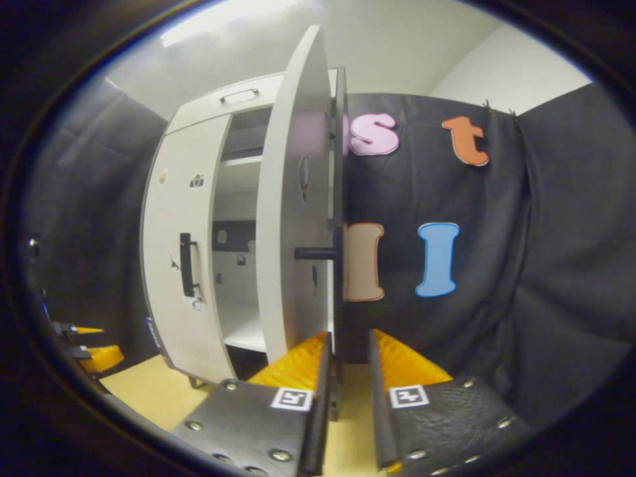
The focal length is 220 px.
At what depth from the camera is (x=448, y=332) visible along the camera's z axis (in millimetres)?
657

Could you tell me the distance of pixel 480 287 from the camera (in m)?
0.60

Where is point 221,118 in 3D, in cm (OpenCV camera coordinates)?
(-24.8, -32.7, 40.2)

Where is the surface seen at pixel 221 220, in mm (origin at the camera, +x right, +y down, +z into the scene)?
(-364, -75, 737)

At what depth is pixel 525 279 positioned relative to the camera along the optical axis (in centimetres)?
51.3

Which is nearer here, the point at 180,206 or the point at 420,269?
the point at 180,206

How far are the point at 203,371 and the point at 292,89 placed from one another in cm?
66.1

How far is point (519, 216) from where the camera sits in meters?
0.52

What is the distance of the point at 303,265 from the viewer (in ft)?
0.54

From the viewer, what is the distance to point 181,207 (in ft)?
1.37

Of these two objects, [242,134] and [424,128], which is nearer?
[242,134]

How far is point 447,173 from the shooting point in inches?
24.95

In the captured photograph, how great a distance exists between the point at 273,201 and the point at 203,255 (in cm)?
35.7

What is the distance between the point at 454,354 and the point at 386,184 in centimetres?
88.3

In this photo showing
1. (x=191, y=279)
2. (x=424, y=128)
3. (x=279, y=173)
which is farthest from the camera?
(x=424, y=128)

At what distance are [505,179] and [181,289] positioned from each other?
1100mm

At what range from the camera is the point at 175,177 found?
421 mm

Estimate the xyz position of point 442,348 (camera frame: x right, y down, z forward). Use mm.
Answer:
(510, 535, 674)

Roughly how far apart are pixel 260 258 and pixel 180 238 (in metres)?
0.34

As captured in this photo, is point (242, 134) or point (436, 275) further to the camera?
point (436, 275)

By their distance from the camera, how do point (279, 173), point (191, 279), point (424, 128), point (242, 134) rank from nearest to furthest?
point (279, 173)
point (191, 279)
point (242, 134)
point (424, 128)

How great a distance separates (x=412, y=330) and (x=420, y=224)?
1.540 ft

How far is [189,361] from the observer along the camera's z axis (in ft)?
1.32
